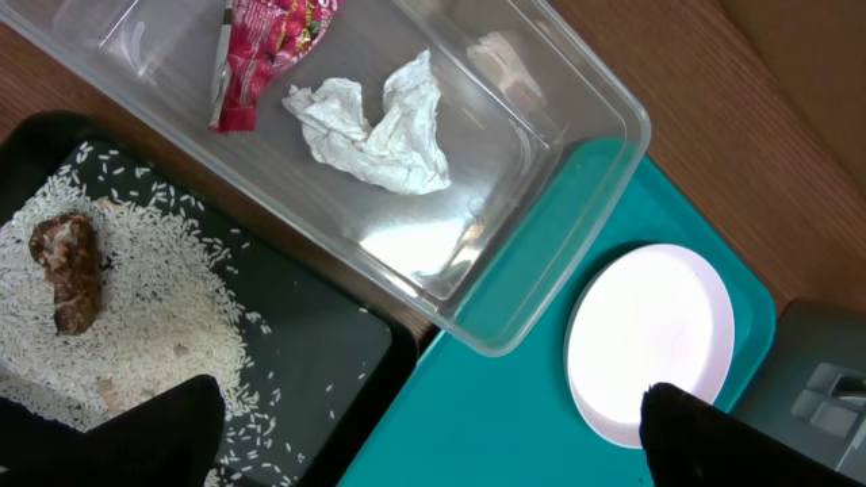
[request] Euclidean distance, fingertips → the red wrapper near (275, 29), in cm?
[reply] 26.9 cm
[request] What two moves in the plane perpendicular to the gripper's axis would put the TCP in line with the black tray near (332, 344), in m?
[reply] Left: 0.077 m and down: 0.139 m
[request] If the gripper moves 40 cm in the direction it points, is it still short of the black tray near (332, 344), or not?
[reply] No
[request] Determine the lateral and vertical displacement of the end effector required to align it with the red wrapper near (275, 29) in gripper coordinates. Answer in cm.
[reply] Left: 10.1 cm and up: 7.3 cm
